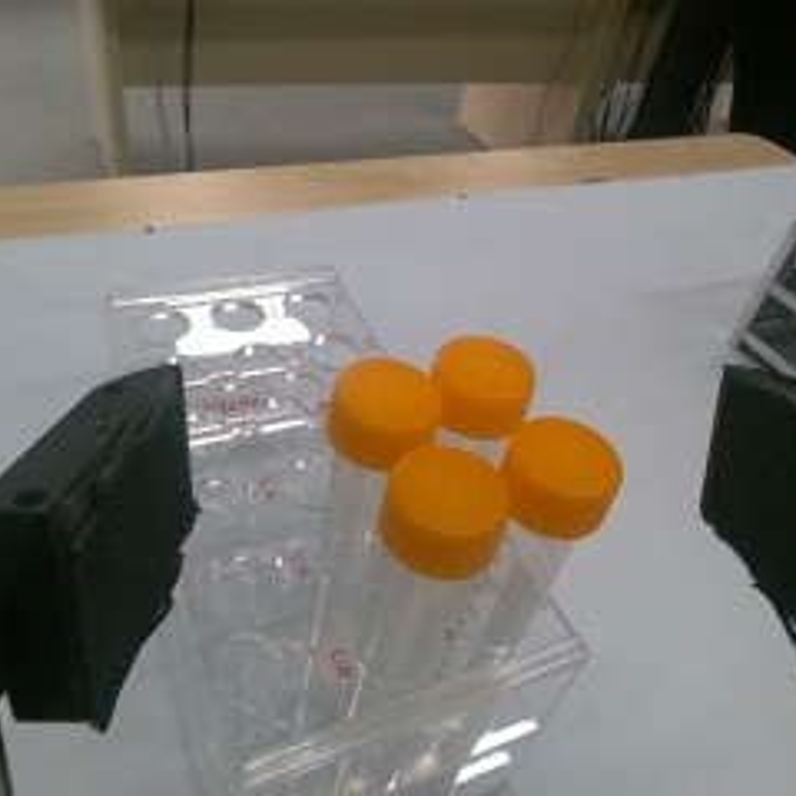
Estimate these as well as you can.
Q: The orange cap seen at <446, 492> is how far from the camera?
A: 0.117 m
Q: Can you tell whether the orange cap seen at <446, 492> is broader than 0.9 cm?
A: Yep
